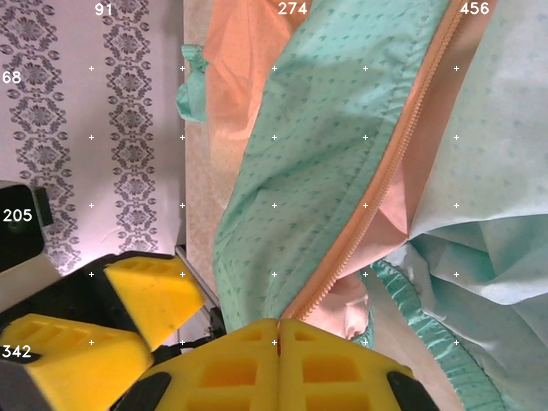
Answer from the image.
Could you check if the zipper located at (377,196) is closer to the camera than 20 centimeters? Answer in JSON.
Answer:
{"estimate": true}
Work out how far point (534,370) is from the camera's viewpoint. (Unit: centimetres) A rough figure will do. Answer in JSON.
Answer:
{"estimate_cm": 14}
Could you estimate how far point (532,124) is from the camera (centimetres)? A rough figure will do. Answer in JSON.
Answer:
{"estimate_cm": 10}
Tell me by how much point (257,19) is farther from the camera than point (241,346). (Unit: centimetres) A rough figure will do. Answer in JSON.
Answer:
{"estimate_cm": 15}
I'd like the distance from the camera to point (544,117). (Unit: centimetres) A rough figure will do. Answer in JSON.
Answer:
{"estimate_cm": 10}
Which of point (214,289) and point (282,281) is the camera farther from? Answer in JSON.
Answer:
{"estimate": "point (214,289)"}
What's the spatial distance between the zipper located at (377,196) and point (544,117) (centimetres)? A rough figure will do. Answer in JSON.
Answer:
{"estimate_cm": 5}
